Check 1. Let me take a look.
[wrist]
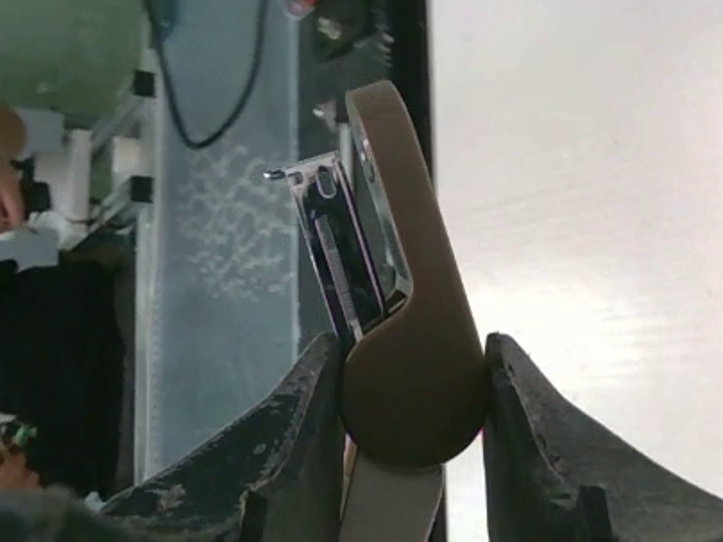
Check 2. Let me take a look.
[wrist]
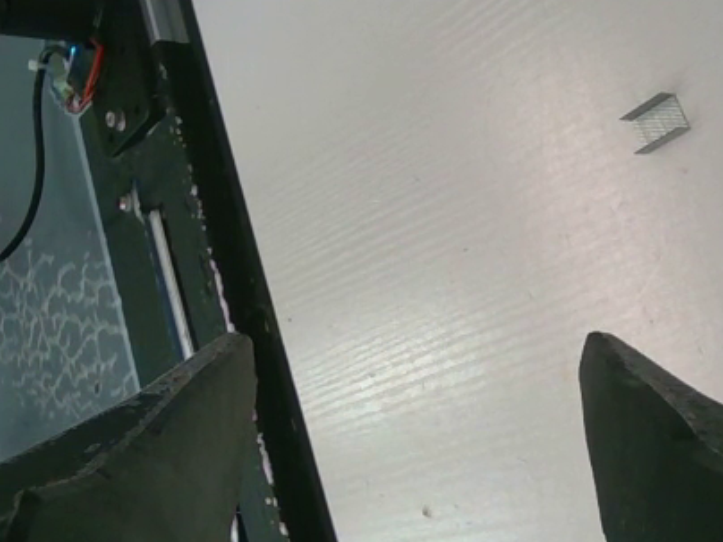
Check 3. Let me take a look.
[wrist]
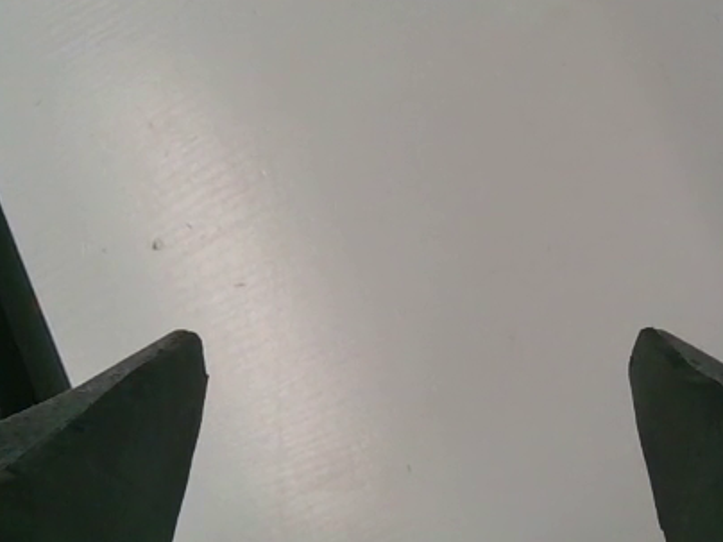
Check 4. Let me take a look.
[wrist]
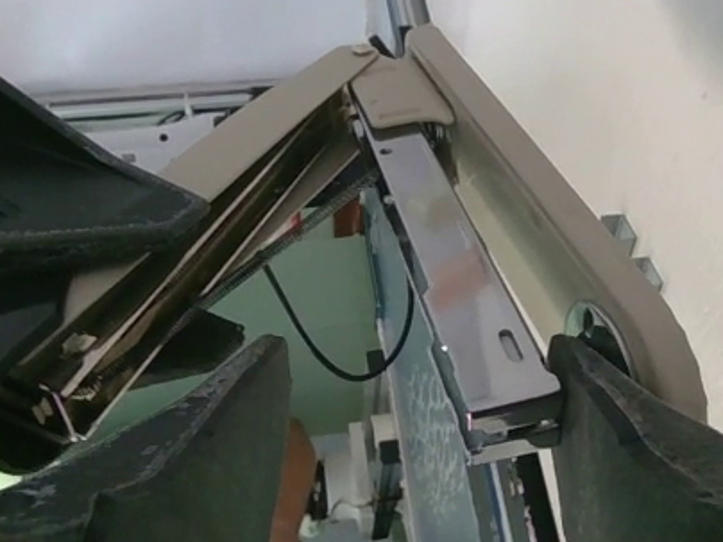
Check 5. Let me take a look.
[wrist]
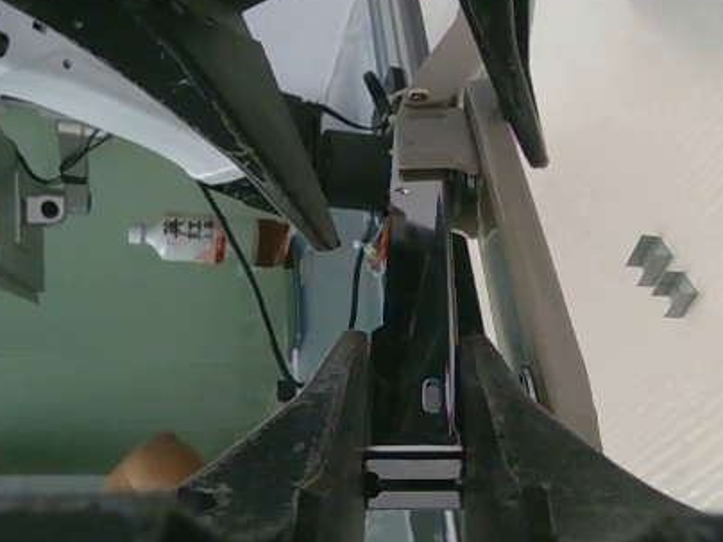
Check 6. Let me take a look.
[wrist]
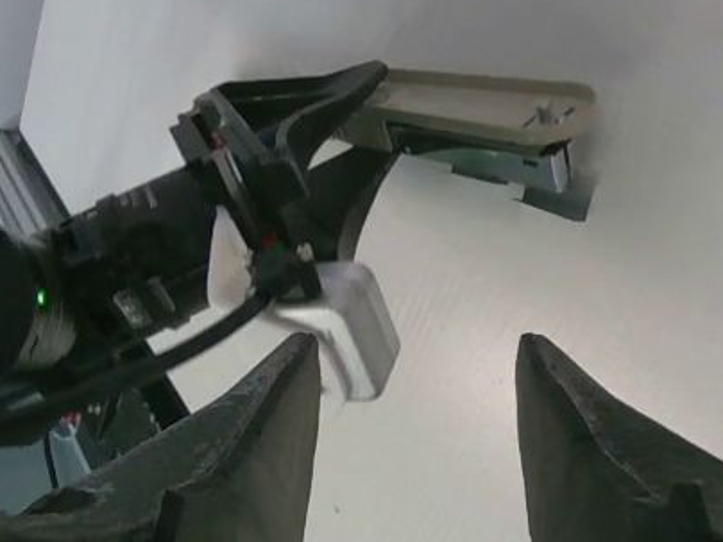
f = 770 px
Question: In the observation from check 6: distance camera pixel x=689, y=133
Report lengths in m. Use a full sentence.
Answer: The estimated depth of pixel x=689, y=133 from the camera is 0.271 metres.

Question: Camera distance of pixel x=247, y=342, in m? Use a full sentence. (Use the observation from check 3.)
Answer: The distance from the camera to pixel x=247, y=342 comes out to 0.351 metres.

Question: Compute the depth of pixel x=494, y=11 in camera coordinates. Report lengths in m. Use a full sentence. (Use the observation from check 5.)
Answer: Pixel x=494, y=11 lies at roughly 0.179 metres from the camera.

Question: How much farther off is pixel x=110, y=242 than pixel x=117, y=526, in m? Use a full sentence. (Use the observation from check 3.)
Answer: Measured from the camera, pixel x=110, y=242 sits behind pixel x=117, y=526 by 0.263 metres.

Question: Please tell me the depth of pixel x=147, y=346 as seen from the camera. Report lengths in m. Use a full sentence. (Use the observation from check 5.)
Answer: The distance from the camera to pixel x=147, y=346 comes out to 1.462 metres.

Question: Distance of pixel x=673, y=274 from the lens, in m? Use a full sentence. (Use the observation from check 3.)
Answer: The depth of pixel x=673, y=274 is 0.295 metres.

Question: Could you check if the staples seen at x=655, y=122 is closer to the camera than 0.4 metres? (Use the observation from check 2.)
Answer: yes

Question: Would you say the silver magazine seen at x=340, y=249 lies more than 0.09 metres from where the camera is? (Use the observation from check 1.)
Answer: yes

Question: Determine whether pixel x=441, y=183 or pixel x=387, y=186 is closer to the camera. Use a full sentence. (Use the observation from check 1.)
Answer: Of pixel x=441, y=183 and pixel x=387, y=186, the lower depth value goes to pixel x=387, y=186.

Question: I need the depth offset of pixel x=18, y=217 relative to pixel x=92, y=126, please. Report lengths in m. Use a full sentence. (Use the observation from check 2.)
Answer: Depth-wise, pixel x=18, y=217 exceeds pixel x=92, y=126 by 0.128 metres.

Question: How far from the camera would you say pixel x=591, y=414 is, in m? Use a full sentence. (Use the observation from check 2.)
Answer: The estimated depth of pixel x=591, y=414 from the camera is 0.137 metres.

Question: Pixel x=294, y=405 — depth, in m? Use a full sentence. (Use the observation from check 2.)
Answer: The camera sees pixel x=294, y=405 at a depth of 0.409 metres.

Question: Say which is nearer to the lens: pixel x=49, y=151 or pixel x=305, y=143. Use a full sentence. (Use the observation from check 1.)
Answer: For pixel x=49, y=151 versus pixel x=305, y=143, closer to the camera is pixel x=305, y=143.

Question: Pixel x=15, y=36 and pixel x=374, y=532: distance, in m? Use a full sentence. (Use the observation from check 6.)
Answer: Pixel x=374, y=532 lies at a distance from pixel x=15, y=36 of about 0.678 metres.

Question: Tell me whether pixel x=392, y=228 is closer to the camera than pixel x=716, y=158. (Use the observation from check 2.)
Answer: no

